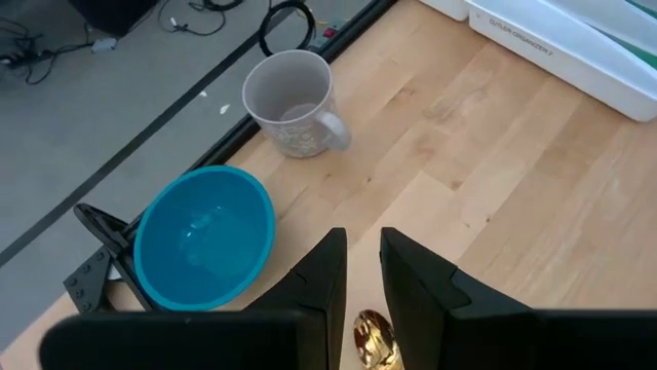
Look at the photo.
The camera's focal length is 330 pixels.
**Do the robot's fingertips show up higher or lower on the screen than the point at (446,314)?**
higher

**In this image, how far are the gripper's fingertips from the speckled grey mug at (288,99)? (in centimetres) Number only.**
35.3

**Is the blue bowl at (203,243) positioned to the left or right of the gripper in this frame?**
left

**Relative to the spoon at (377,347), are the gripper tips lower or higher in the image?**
higher

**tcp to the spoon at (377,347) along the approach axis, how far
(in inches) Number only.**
5.6

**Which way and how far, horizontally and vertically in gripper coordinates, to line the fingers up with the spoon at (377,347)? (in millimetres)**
right by 32 and down by 187

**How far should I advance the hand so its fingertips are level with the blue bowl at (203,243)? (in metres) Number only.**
0.248

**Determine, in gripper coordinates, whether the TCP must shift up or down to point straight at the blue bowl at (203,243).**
down

